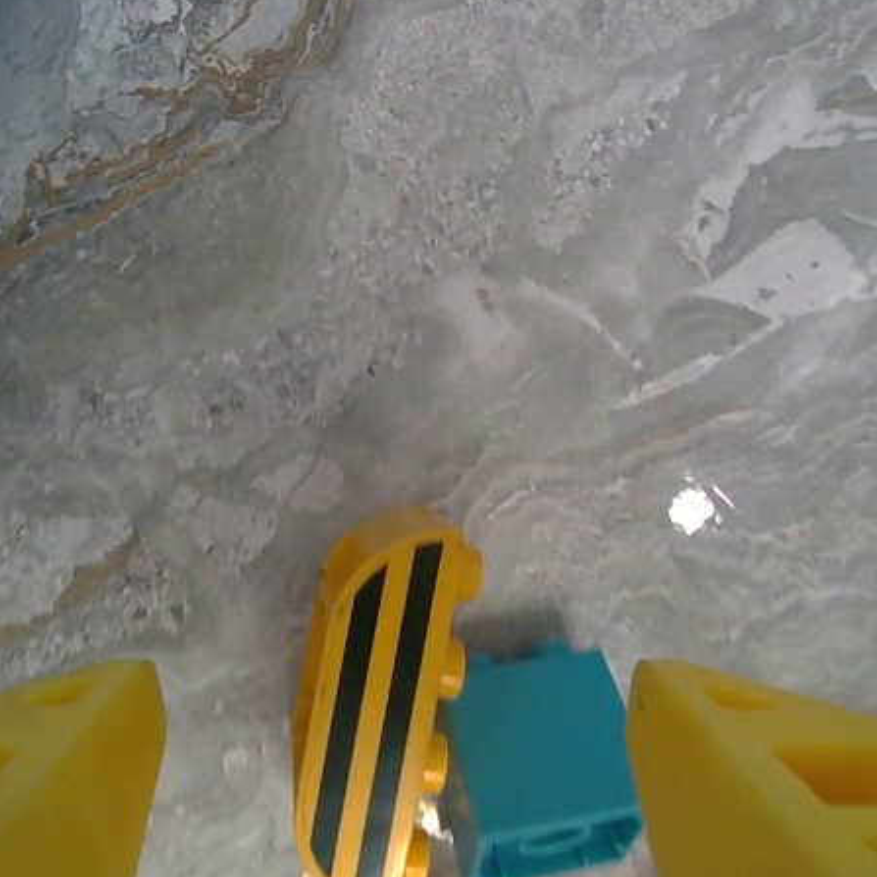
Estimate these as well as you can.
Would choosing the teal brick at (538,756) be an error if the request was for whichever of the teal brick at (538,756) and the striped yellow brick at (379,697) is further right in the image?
No.
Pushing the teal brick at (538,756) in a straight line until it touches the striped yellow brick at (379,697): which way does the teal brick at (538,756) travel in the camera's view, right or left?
Left.
